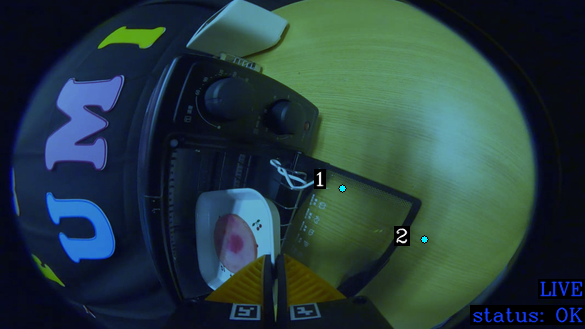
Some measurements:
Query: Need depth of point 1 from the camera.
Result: 8.9 inches
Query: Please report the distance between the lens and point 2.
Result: 6.2 inches
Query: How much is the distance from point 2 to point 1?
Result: 5.4 inches
